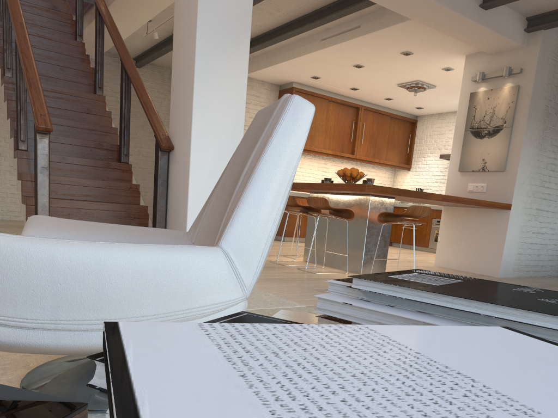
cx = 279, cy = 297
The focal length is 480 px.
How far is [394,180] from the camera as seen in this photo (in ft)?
35.6

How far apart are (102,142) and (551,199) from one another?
562cm

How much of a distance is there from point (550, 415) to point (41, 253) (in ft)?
3.63

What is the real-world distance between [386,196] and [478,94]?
7.84ft

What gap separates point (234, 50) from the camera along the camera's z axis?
3.61m

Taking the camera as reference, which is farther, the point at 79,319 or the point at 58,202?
the point at 58,202

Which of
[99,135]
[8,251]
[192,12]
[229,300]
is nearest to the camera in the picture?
[8,251]

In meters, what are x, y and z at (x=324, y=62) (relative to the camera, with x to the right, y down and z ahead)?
(0.68, -3.53, 7.11)

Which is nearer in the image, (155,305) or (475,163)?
(155,305)

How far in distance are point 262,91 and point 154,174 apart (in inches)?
211

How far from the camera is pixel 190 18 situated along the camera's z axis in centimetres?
349

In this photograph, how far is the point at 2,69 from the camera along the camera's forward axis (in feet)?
16.2

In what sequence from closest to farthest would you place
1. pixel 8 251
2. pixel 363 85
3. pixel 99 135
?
pixel 8 251
pixel 99 135
pixel 363 85

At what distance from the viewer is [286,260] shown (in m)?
5.70

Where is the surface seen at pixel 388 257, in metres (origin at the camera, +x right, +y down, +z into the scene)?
(1.74, -0.64, 7.55)

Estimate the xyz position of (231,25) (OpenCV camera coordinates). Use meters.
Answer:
(-0.35, -2.04, 3.56)

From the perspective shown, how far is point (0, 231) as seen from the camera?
624 centimetres

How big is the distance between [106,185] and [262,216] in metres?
3.38

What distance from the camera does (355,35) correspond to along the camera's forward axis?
602cm

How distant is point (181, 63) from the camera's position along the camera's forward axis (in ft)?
12.0

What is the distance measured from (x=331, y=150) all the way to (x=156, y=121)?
5794mm

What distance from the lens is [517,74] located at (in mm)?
5720
